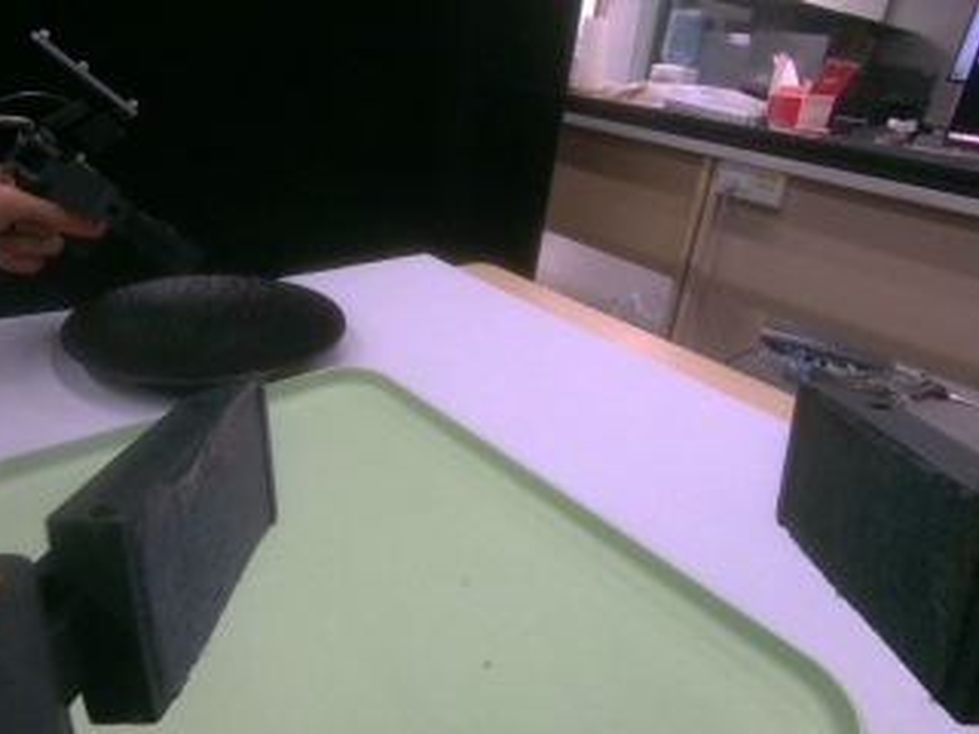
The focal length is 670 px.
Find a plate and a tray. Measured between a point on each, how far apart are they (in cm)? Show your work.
Plate: at (200, 325), depth ~ 54.6 cm
Tray: at (463, 610), depth ~ 30.8 cm
Gap in the image plane ~ 26.2 cm
Depth gap = 54.6 - 30.8 = 23.8 cm
Distance = sqrt(gap in the image plane**2 + depth gap**2) = sqrt(26.2**2 + 23.8**2) = 35.4 cm
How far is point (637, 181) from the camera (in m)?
1.961
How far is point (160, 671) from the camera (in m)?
0.066
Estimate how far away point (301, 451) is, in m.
0.406
